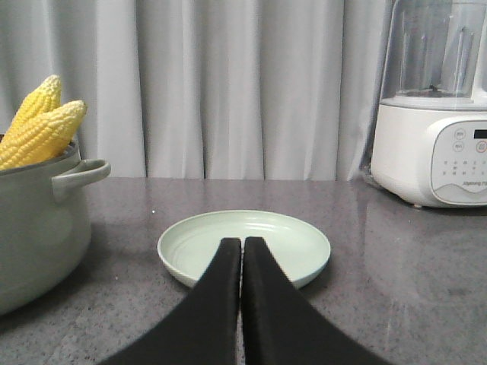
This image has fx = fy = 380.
<question>Where's the white plate at 188,243 relative to the claw, left or right? Answer in a sentence.</question>
<answer>The lateral correction needed for the white plate at 188,243 is to the left.</answer>
<question>how far from the grey-green pot at 44,220 are the gripper tips right now
I need it in meters. Answer in a sentence.</question>
<answer>From the end effector fingertips to the grey-green pot at 44,220 it is 0.288 m.</answer>
<question>Compute the distance along the gripper's forward axis from the finger tips to the white plate at 188,243. I need it in meters. Answer in a sentence.</question>
<answer>Projected onto the approach axis, the distance from the fingertips to the white plate at 188,243 comes to 0.308 m.</answer>
